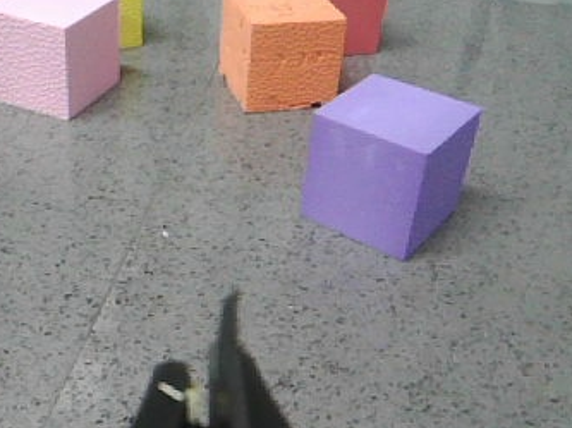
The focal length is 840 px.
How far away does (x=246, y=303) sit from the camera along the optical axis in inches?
14.83

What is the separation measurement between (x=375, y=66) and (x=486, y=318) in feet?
0.863

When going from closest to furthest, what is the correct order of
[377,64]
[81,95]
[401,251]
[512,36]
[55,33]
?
[401,251]
[55,33]
[81,95]
[377,64]
[512,36]

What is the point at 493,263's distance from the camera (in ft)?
1.383

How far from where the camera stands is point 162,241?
407 millimetres

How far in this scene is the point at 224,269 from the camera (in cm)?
39.4

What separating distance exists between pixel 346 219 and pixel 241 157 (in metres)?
0.087

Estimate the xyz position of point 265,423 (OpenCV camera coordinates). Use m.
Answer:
(-0.002, 0.023, 0.094)

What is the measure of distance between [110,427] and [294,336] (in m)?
0.090

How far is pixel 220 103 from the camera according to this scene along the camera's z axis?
531 mm

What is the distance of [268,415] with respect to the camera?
0.096 m

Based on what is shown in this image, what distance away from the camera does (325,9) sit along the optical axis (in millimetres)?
519

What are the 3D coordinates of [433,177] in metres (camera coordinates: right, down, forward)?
(0.067, -0.017, 0.400)

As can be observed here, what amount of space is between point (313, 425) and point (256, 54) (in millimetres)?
252

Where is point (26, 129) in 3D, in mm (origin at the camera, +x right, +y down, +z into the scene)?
(-151, -49, 481)

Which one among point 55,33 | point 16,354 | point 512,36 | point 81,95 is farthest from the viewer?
point 512,36

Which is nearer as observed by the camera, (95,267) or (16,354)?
(16,354)

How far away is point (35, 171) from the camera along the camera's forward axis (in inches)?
17.56

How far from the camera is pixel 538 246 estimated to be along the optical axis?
438 millimetres

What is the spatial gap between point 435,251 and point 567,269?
0.201 feet

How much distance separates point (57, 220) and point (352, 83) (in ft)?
0.809

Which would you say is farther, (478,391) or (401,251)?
(401,251)

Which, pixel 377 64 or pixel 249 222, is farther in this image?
pixel 377 64
